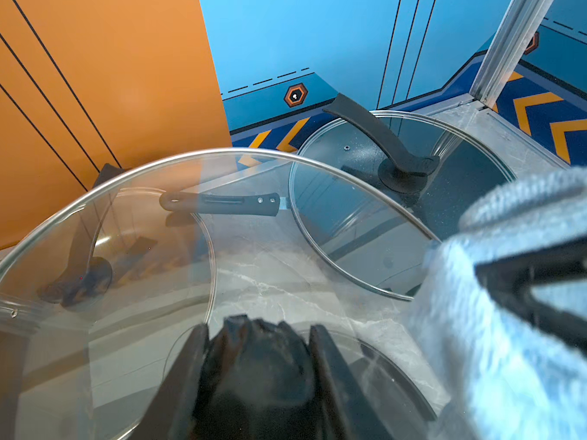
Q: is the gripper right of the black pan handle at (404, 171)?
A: No
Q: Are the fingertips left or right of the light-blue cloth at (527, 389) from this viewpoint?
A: Left
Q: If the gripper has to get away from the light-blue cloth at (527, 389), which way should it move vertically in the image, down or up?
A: Up
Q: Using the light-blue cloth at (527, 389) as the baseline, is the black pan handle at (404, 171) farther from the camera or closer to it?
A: Farther
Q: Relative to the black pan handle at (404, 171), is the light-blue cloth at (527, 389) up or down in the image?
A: Down
